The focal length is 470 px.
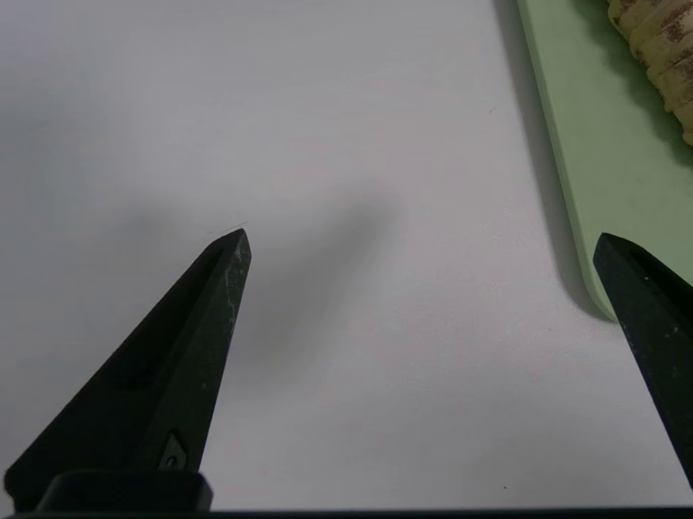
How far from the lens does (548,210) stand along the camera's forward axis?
0.691 ft

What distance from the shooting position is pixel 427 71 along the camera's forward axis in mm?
210

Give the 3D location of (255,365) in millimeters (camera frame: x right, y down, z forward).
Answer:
(-39, 46, 206)

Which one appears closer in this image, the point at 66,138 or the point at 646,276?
the point at 646,276

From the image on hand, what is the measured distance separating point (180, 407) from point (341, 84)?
16.6 cm

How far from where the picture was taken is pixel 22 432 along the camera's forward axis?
0.203 m

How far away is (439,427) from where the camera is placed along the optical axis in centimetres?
20.8

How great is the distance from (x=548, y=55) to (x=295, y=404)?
197 mm

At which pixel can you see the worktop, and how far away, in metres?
[285, 108], 0.208 metres

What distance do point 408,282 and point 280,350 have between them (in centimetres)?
6.4

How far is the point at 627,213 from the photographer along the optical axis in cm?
21.0

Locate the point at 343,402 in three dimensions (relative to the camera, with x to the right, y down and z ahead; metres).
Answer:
(-0.001, 0.064, 0.207)

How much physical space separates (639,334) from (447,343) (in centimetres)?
11.7

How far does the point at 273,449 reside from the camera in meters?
0.206

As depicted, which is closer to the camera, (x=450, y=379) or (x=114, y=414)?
(x=114, y=414)

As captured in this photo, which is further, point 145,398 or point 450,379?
point 450,379

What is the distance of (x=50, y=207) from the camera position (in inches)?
8.04

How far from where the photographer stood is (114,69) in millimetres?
206
